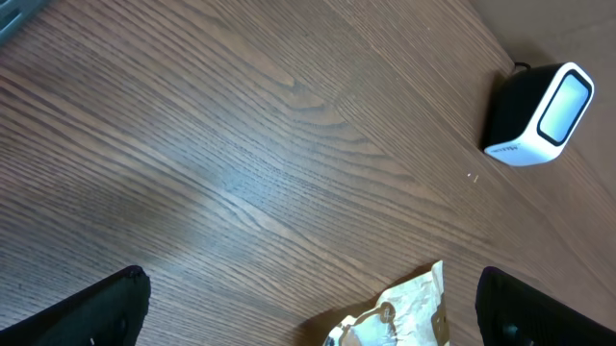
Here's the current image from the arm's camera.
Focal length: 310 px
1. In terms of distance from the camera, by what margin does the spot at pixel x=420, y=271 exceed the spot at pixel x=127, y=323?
About 30.3 centimeters
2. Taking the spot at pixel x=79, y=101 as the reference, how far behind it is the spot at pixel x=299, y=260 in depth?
About 8.4 centimeters
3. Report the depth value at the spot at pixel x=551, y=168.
About 52.6 centimeters
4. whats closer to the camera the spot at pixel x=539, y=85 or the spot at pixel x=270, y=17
The spot at pixel x=270, y=17
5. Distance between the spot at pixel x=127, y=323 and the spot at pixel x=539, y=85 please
About 46.9 centimeters
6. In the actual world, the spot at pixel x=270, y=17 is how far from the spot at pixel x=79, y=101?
About 17.0 centimeters
